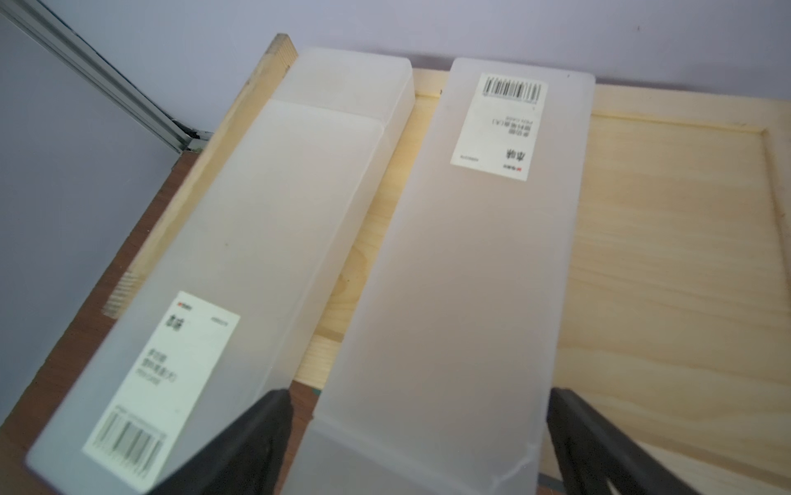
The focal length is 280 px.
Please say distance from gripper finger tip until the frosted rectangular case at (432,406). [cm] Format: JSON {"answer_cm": 0.8}
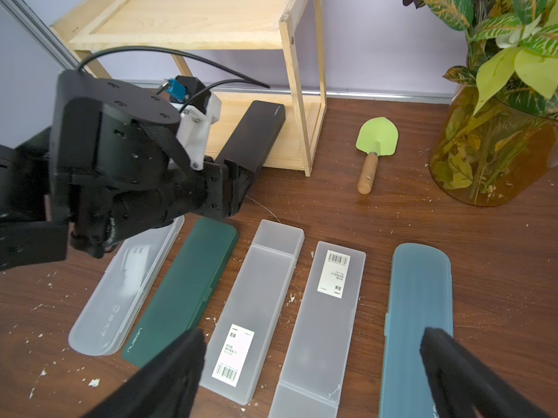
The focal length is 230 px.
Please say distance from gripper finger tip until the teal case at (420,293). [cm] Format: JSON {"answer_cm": 26.4}
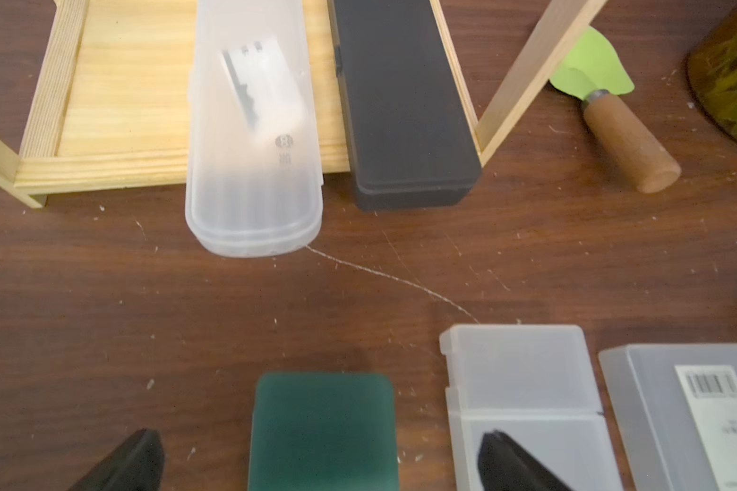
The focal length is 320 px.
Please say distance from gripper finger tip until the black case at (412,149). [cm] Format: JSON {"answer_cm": 14.2}
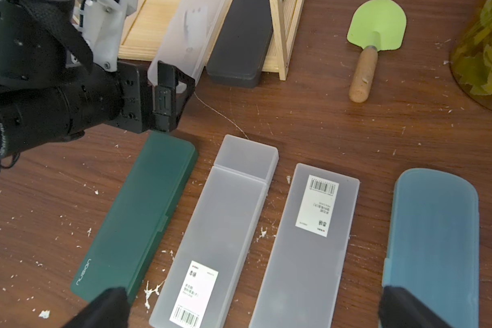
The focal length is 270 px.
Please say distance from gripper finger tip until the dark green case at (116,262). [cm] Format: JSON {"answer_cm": 27.6}
